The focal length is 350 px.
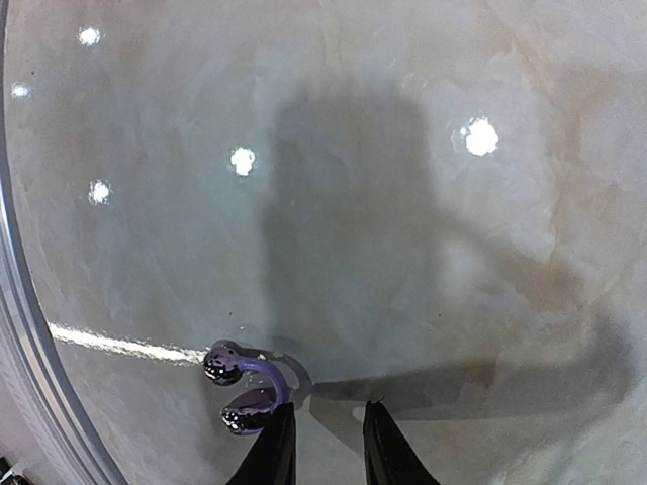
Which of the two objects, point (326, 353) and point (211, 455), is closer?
point (326, 353)

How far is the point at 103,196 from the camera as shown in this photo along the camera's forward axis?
10.4 centimetres

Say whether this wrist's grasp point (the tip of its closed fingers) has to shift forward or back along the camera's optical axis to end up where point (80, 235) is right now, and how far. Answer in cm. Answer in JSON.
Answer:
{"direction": "forward", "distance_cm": 1.9}

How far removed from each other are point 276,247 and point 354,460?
0.261 ft

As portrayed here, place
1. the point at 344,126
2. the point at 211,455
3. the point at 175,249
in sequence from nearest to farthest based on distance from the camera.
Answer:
1. the point at 344,126
2. the point at 175,249
3. the point at 211,455

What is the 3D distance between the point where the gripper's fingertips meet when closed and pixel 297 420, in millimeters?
17

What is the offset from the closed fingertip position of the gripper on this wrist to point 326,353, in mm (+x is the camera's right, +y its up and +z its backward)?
(-1, 21, -2)

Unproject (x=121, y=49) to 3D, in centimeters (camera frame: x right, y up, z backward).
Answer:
(-6.8, 6.4, -8.9)

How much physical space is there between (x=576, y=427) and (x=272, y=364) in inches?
4.04

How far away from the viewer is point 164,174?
3.74 inches

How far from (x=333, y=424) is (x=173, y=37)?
0.131 metres

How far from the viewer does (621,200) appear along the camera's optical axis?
0.064 m

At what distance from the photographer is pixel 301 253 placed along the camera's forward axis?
8.9 cm

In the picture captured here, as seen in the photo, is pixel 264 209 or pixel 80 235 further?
pixel 80 235

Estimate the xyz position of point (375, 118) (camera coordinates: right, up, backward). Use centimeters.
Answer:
(1.2, 2.9, -7.7)

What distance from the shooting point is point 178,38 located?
8.4 cm

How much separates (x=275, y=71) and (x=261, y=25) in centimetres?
1.4

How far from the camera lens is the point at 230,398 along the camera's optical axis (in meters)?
0.110

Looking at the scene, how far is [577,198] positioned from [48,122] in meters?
0.185

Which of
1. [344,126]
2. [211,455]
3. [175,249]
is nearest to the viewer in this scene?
[344,126]

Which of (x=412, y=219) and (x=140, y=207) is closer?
(x=412, y=219)

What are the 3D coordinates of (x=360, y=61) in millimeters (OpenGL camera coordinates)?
(8, 43, -74)

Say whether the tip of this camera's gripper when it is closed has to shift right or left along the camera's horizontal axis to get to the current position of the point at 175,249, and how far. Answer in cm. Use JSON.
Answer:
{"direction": "left", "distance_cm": 4.8}

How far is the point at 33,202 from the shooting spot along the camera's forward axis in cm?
11.9

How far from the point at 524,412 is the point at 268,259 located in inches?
3.54

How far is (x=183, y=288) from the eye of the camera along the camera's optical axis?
0.338 feet

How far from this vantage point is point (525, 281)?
0.076 m
